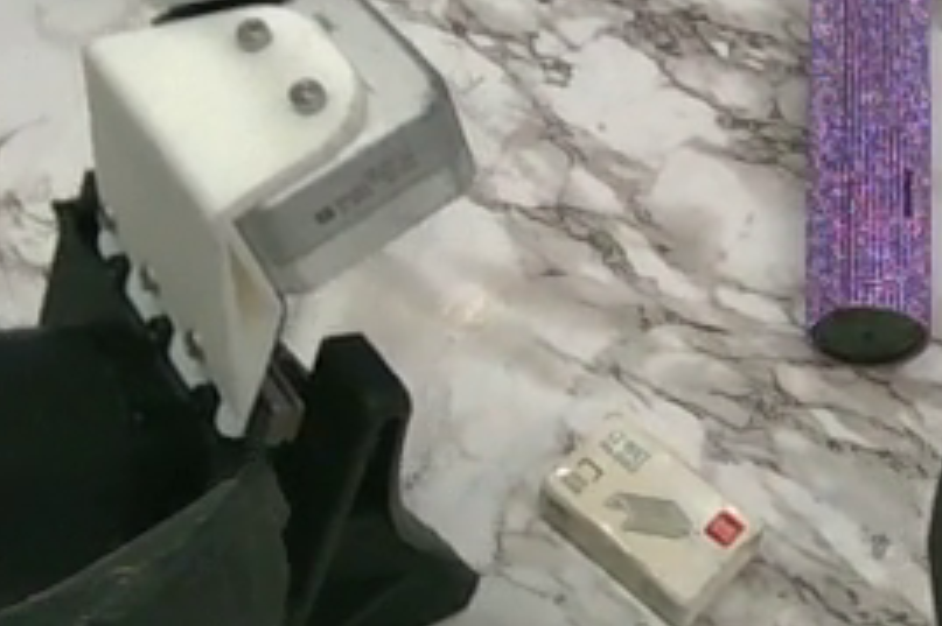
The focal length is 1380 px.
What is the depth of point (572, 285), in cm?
43.0
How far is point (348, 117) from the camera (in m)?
0.218
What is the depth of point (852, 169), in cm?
41.2
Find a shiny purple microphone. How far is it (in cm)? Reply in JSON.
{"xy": [870, 64], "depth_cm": 43.0}
